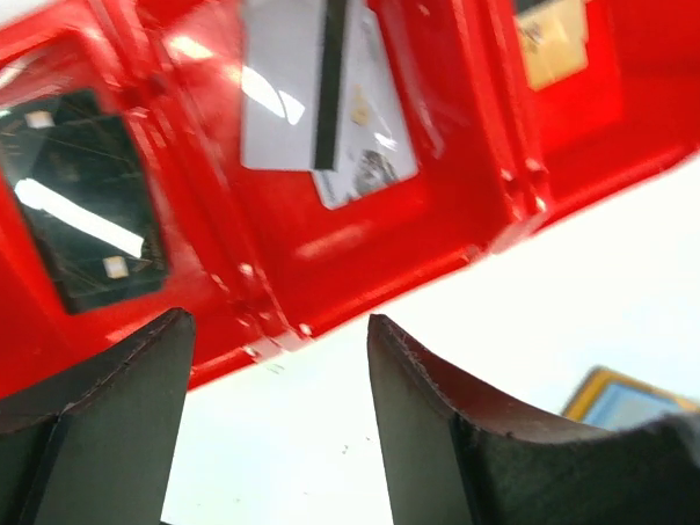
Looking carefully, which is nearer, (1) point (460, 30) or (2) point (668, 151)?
(1) point (460, 30)

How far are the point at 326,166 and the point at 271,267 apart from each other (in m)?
0.062

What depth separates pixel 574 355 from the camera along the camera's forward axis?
36.4 centimetres

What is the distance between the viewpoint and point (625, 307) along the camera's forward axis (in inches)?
14.18

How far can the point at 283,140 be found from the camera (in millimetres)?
249

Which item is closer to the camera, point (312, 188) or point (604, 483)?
point (604, 483)

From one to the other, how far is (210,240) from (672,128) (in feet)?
0.796

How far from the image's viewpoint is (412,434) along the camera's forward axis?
9.3cm

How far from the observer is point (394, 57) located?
249mm

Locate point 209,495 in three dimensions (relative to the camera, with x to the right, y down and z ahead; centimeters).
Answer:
(-9.5, 15.7, 32.8)

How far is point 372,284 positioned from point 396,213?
1.94 inches

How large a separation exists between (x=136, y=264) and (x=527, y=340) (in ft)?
0.834

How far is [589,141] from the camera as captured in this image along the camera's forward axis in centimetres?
29.4

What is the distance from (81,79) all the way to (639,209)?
328 mm

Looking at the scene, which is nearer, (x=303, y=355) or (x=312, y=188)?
(x=312, y=188)

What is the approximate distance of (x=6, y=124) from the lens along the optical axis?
0.702ft

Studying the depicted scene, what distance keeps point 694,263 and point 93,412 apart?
395 mm

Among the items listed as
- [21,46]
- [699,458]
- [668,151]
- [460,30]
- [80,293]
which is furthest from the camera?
[668,151]

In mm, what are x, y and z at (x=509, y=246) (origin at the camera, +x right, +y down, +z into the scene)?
(77, -8, 255)

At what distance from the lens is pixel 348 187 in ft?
0.879

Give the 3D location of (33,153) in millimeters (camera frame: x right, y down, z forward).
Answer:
(-150, -52, 221)

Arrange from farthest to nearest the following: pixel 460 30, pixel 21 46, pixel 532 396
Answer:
pixel 532 396 → pixel 460 30 → pixel 21 46

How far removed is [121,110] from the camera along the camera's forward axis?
162 millimetres
